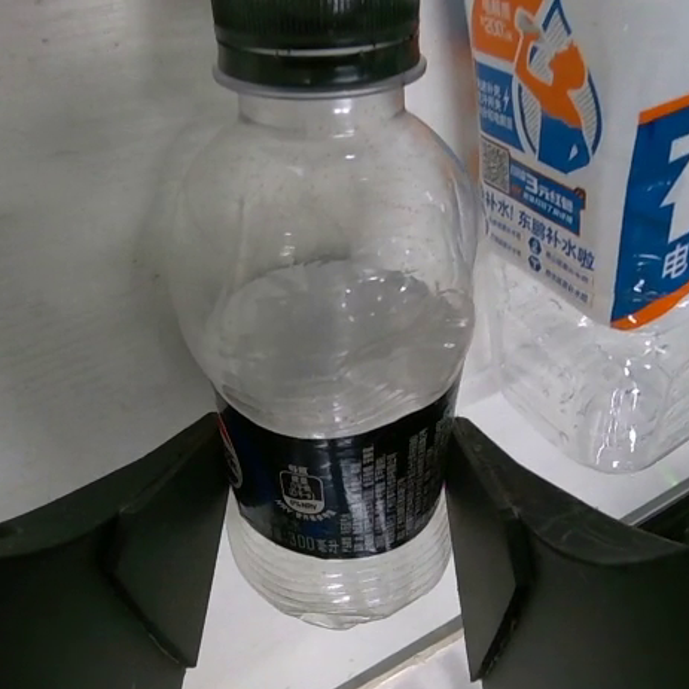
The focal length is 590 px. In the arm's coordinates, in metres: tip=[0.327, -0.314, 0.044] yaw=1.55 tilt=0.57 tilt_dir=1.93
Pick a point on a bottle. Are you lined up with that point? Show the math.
Bottle: at (658, 134)
Spot straight below the gripper: (336, 428)
Gap right in the picture ≈ 0.046 m
Gap up in the picture ≈ 0.075 m
Picture right, in the arm's axes = (cos(yaw), sin(yaw)) = (cos(1.55), sin(1.55)) = (0.021, 1.000)
Picture up, in the arm's axes = (-sin(yaw), cos(yaw)) = (-1.000, 0.021)
Move = gap right * picture right + gap up * picture up = 0.046 * (0.021, 1.000) + 0.075 * (-1.000, 0.021) = (-0.074, 0.048) m
New position = tip + move = (0.327, -0.314) + (-0.074, 0.048) = (0.253, -0.266) m
Length of the move = sqrt((-0.074)^2 + 0.048^2) = 0.088 m
Lined up (within 0.02 m)? 0.088 >= 0.02, so no
